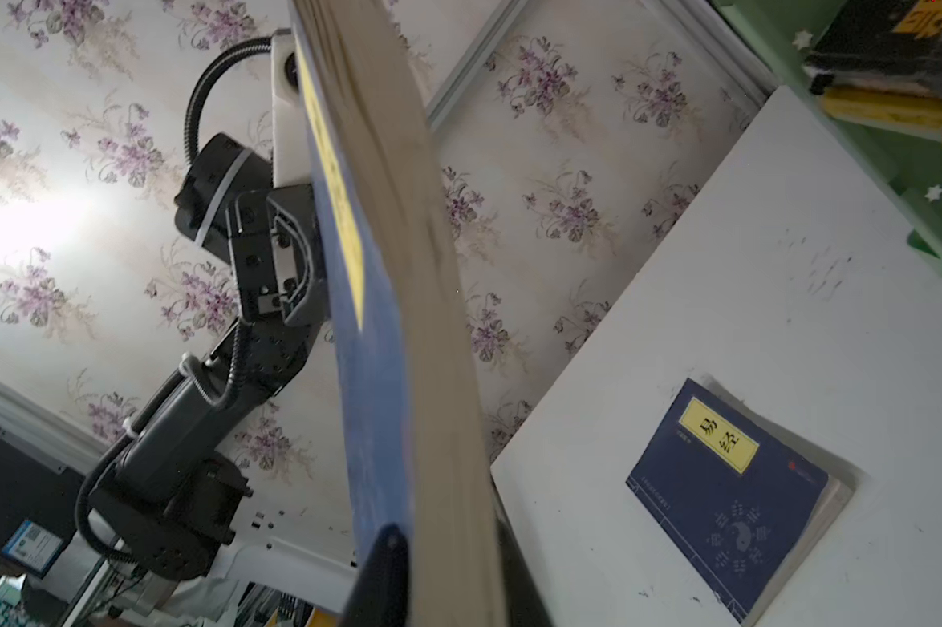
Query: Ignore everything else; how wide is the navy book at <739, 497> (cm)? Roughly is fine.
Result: around 18 cm
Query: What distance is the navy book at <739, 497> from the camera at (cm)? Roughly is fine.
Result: around 48 cm
